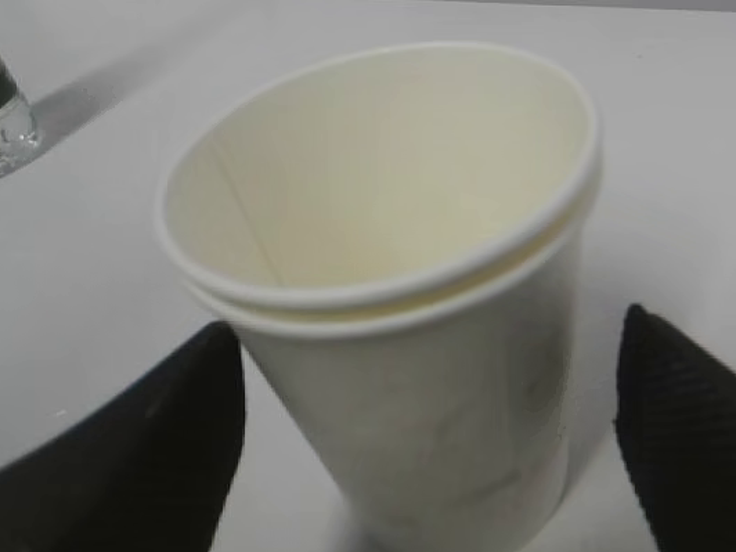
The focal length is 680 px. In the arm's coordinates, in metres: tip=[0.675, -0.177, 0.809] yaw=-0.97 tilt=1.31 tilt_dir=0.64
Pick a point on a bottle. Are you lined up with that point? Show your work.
Bottle: pixel (15, 137)
Going straight down, the gripper lands at: (459, 508)
Offset right in the image ≈ -0.203 m
Offset up in the image ≈ 0.202 m
Image right, in the arm's axes = (cos(yaw), sin(yaw)) = (cos(-0.97), sin(-0.97)) = (0.565, -0.825)
Image up, in the arm's axes = (-sin(yaw), cos(yaw)) = (0.825, 0.565)
Move = offset right × image right + offset up × image up = -0.203 × (0.565, -0.825) + 0.202 × (0.825, 0.565) = (0.052, 0.282) m
Goal = tip + move = (0.675, -0.177) + (0.052, 0.282) = (0.727, 0.105) m
Length of the move = √(0.052² + 0.282²) = 0.287 m
Lined up (within 0.02 m)? 0.287 ≥ 0.02, so no
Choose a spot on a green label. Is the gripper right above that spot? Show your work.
Green label: pixel (4, 87)
Going straight down, the gripper lands at: (459, 508)
Offset right in the image ≈ -0.200 m
Offset up in the image ≈ 0.209 m
Image right, in the arm's axes = (cos(yaw), sin(yaw)) = (cos(-0.97), sin(-0.97)) = (0.565, -0.825)
Image up, in the arm's axes = (-sin(yaw), cos(yaw)) = (0.825, 0.565)
Move = offset right × image right + offset up × image up = -0.200 × (0.565, -0.825) + 0.209 × (0.825, 0.565) = (0.059, 0.283) m
Goal = tip + move = (0.675, -0.177) + (0.059, 0.283) = (0.734, 0.106) m
Length of the move = √(0.059² + 0.283²) = 0.289 m
Lined up (within 0.02 m)? 0.289 ≥ 0.02, so no
